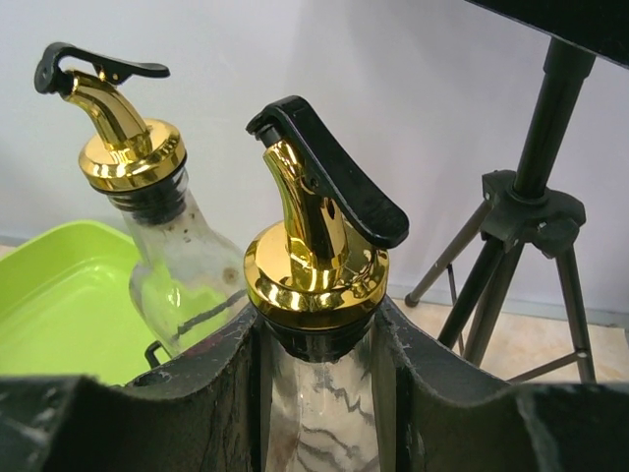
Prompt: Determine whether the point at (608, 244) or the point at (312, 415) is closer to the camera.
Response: the point at (312, 415)

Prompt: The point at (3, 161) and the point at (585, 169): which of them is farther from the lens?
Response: the point at (3, 161)

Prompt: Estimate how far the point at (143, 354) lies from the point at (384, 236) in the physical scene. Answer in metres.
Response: 0.555 metres

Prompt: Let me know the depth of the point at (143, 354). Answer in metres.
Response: 0.558 metres

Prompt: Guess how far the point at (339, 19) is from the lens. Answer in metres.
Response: 0.394 metres

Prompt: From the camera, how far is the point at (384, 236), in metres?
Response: 0.079 metres

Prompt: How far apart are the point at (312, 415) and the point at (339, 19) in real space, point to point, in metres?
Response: 0.368 metres

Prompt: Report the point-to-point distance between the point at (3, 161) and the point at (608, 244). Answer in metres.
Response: 0.832 metres

